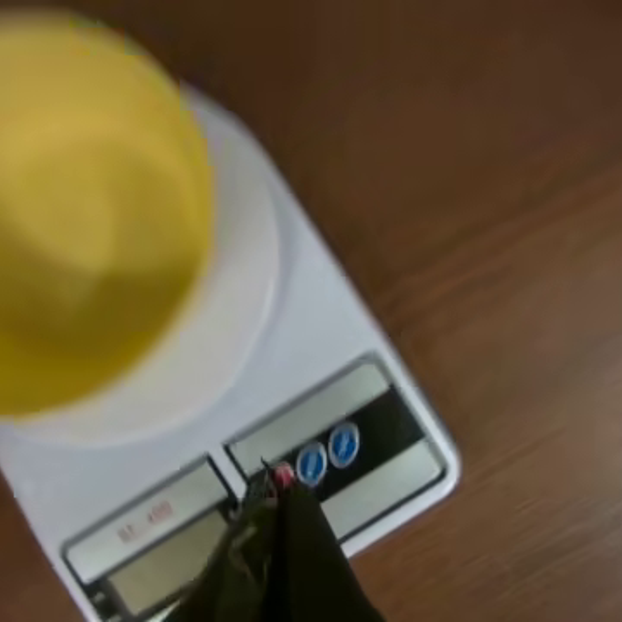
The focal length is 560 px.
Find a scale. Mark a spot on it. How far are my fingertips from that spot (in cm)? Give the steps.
Where the fingertips would meet: pixel (285, 510), depth ≈ 9.5 cm
Scale: pixel (334, 370), depth ≈ 21.5 cm
Forward = object depth - fingertip depth = 21.5 - 9.5 = 12.0 cm
Right of the fingertips ≈ 1.7 cm
Down from the fingertips ≈ -1.1 cm
Total distance = √(forward² + right² + down²) = √(12.0² + 1.7² + (-1.1)²) = 12.2 cm
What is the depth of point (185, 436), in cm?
21.4
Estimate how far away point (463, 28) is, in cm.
25.4
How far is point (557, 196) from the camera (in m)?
0.241
